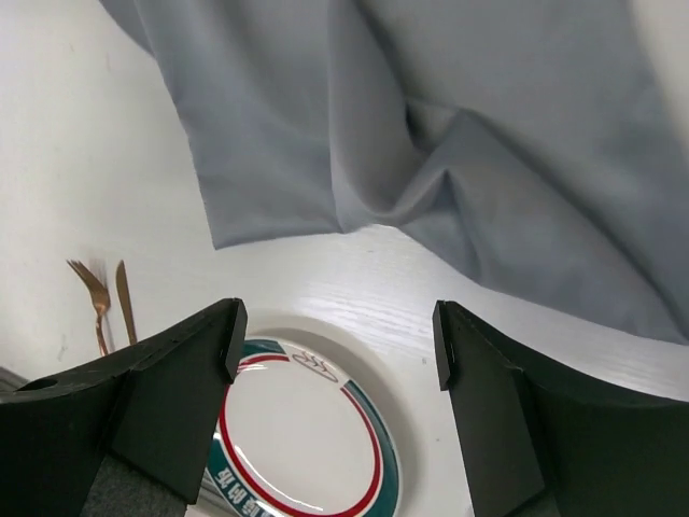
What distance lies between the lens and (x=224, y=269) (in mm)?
356

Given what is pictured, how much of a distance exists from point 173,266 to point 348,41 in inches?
9.70

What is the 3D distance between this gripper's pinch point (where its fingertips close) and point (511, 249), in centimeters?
14.6

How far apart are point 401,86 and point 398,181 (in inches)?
2.37

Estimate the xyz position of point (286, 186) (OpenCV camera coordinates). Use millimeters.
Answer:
(-49, -50, 308)

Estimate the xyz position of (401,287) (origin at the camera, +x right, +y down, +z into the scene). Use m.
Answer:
(0.032, 0.022, 0.293)

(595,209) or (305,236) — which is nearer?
(595,209)

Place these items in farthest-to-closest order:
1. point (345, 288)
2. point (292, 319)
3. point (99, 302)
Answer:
1. point (99, 302)
2. point (292, 319)
3. point (345, 288)

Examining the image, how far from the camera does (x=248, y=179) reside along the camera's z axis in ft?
1.051

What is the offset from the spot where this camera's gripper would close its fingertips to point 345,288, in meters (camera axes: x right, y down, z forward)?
(-0.001, 0.005, 0.163)

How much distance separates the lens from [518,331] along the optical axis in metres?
0.266

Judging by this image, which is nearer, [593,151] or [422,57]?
[593,151]

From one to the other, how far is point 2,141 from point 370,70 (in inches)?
16.82

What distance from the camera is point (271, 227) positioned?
323 millimetres

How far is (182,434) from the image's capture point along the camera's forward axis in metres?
0.104

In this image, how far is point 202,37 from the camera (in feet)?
1.007

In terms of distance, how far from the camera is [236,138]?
1.039 feet

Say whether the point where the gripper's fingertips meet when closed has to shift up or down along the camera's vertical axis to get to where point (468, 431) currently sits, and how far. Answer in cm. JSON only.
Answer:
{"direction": "down", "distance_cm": 2.8}

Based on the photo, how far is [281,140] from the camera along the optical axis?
11.84 inches

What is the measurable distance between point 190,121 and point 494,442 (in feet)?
1.061

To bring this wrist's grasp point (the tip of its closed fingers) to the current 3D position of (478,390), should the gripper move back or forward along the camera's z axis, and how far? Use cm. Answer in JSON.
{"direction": "back", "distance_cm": 4.6}

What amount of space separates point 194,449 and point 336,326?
213 mm

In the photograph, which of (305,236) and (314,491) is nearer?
(305,236)

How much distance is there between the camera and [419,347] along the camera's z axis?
298 millimetres

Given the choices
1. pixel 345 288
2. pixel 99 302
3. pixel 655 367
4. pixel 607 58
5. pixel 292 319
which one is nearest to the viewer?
pixel 607 58

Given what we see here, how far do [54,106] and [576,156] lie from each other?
0.448 meters

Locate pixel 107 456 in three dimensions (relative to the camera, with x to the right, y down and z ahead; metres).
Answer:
(-0.043, 0.035, 0.073)
